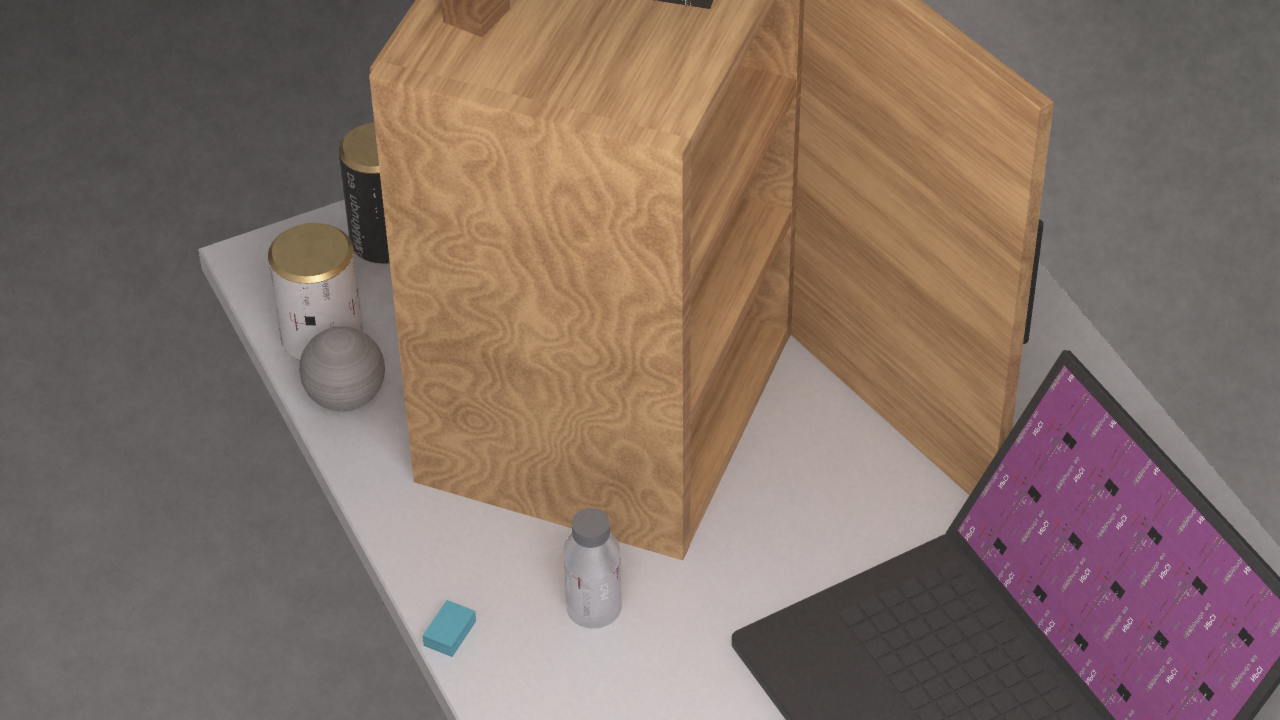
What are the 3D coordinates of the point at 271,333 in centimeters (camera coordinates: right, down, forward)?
(-33.0, -2.4, 250.9)

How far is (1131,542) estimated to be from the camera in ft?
7.145

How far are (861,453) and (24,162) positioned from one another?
1591 millimetres

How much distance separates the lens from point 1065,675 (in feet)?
7.300

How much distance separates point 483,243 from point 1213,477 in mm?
681

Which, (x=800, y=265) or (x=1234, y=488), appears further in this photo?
(x=1234, y=488)

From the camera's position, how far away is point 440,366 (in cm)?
226.2

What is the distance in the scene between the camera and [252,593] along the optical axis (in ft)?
10.242

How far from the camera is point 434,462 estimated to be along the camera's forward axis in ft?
7.730

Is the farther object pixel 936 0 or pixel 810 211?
pixel 936 0

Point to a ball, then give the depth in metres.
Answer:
(342, 368), 2.391 metres

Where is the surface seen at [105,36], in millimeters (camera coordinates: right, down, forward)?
(-721, -436, 3777)

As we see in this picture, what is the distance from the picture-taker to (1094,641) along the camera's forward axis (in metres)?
2.203

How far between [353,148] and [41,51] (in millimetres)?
1395

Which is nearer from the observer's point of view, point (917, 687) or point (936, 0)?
point (917, 687)

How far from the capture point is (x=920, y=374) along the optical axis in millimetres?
2338

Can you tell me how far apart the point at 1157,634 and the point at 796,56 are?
539mm

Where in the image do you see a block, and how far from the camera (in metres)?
[449, 628], 2.262 metres

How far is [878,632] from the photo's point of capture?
2256 mm
